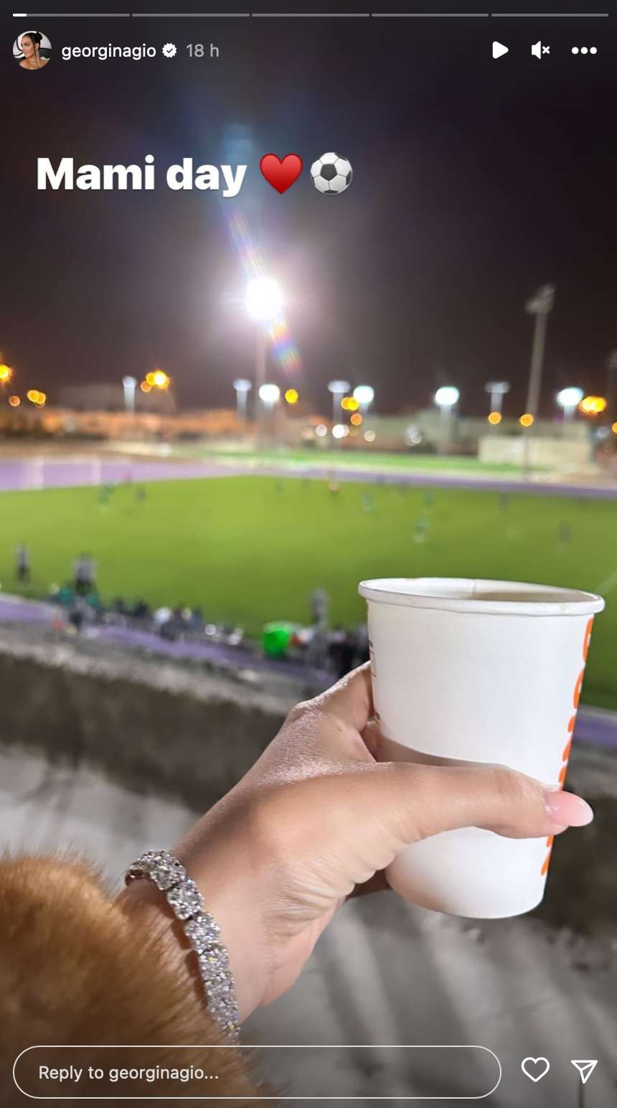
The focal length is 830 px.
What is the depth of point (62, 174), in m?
0.36
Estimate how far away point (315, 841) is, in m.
0.26
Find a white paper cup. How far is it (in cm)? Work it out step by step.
Location: (476, 714)
Edge pixels: (476, 580), (478, 916)
Apparent size = sqrt((478 - 476)**2 + (916 - 580)**2) = 336 px
Actual size ~ 10.0 cm
Depth = focal length * actual size / apparent size = 830 * 10.0 / 336 = 24.7 cm
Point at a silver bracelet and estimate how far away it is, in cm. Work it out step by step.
Location: (195, 932)
Edge pixels: (153, 850), (239, 1030)
Apparent size = sqrt((239 - 153)**2 + (1030 - 850)**2) = 199 px
Actual size ~ 6.1 cm
Depth = focal length * actual size / apparent size = 830 * 6.1 / 199 = 25.4 cm
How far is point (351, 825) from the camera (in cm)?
25.9
